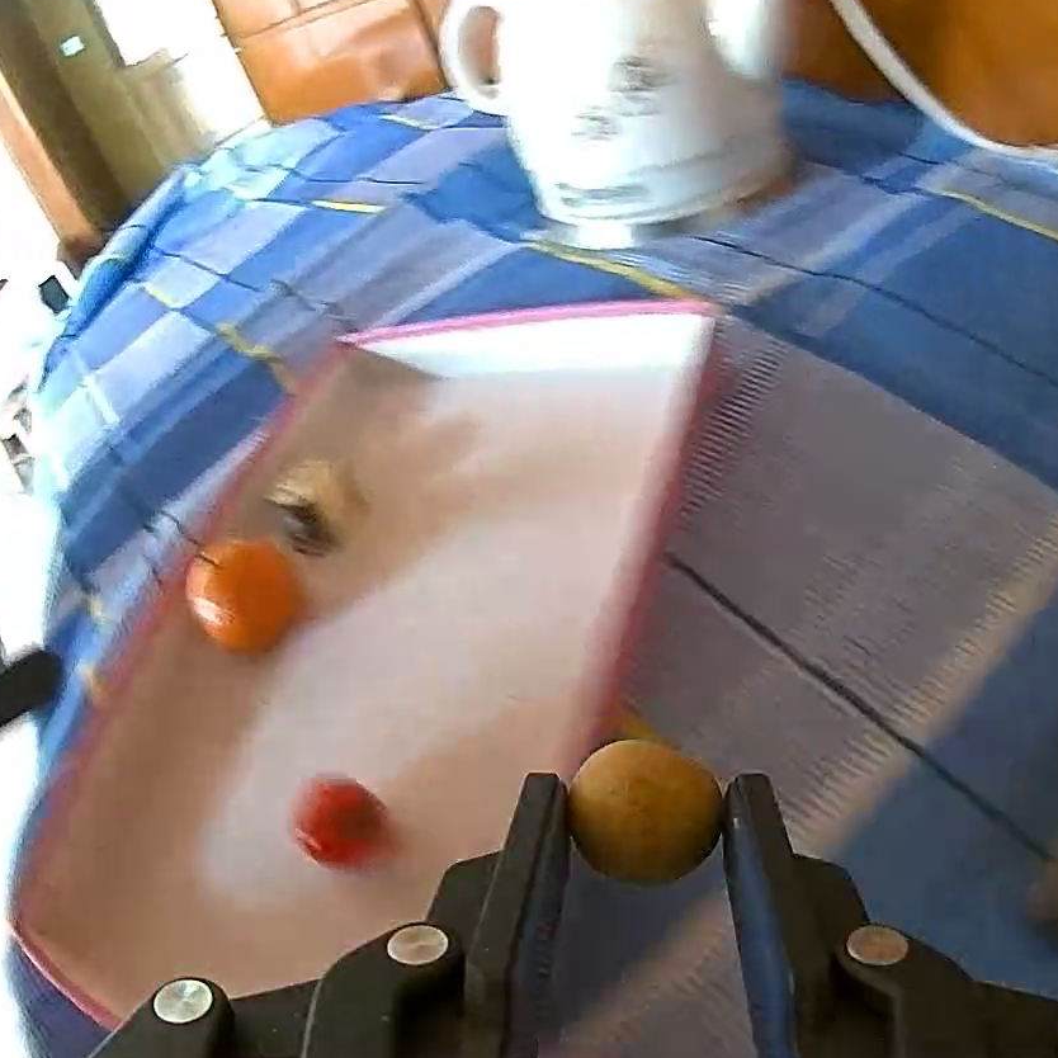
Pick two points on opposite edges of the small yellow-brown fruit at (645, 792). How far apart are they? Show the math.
Real size: about 2.1 cm
Opposite edges: (645, 741), (645, 882)
Size in pixels = 882 - 741 = 141 px
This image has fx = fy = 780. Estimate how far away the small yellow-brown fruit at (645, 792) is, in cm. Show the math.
Depth = focal length * real size / size in pixels = 780 * 2.1 / 141 = 11.6 cm
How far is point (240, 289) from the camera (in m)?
0.525
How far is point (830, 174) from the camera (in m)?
0.395
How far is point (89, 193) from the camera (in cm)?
285.8
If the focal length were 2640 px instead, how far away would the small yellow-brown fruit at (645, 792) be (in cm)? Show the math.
Depth = focal length * real size / size in pixels = 2640 * 2.1 / 141 = 39.3 cm
